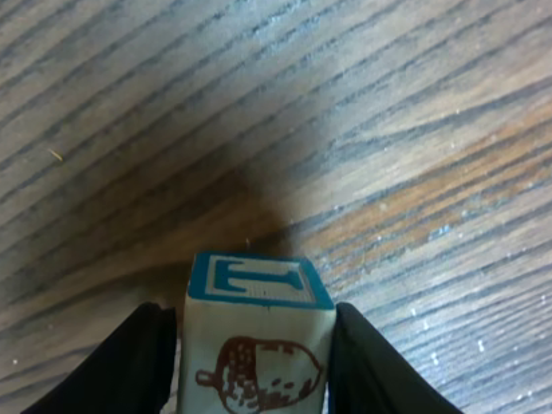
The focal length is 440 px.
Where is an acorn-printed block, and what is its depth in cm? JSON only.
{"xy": [259, 308], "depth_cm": 7.8}
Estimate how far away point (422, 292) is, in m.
0.116
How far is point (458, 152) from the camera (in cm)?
11.0
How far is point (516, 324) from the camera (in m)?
0.117
